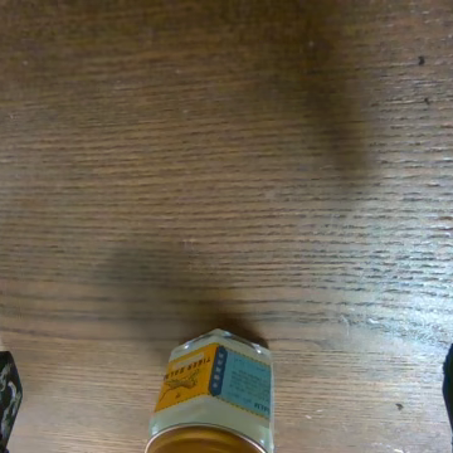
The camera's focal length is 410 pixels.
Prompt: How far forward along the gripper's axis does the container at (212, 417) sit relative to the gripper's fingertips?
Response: 15 millimeters

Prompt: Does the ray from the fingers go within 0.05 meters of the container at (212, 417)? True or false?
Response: true

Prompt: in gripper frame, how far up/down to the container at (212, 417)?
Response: 31 millimeters down

